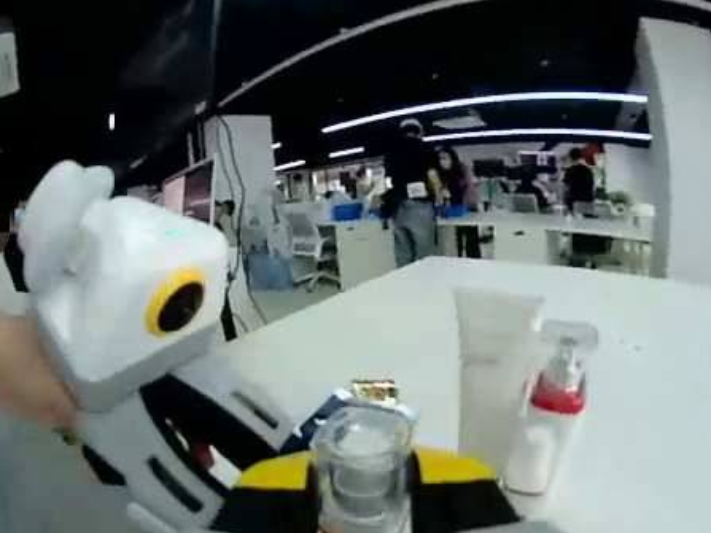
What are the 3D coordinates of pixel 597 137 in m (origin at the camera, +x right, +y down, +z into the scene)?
(3.819, -2.214, 4.045)

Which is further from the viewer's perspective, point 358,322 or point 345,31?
point 345,31

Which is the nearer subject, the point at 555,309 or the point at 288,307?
the point at 555,309

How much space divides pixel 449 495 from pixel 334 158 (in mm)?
5548

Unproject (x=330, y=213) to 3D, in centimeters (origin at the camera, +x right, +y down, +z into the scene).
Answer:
(-26.2, -54.4, 341.3)

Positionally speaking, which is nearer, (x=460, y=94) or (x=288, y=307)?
(x=288, y=307)

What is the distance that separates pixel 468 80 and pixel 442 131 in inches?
62.46

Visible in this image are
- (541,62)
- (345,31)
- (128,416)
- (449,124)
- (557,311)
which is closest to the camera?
(128,416)

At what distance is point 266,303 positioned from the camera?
3310 millimetres

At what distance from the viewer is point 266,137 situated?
4.67 meters

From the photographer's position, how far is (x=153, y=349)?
0.10 metres

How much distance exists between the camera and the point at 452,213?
2921 mm

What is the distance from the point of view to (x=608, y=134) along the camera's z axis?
12.648 ft

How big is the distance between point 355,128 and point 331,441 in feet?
18.09

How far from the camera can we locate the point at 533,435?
0.15 m

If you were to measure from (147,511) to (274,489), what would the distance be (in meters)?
0.05

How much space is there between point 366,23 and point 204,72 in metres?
2.84

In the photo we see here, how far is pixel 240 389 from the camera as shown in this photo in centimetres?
14.4

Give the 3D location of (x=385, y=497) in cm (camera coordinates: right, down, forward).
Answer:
(0.9, 6.9, 8.2)

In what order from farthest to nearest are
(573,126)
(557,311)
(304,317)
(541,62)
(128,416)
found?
1. (573,126)
2. (541,62)
3. (304,317)
4. (557,311)
5. (128,416)

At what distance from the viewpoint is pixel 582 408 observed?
15.9cm

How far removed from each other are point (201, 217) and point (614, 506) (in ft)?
2.58

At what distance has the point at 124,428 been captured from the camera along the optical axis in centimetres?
9.0
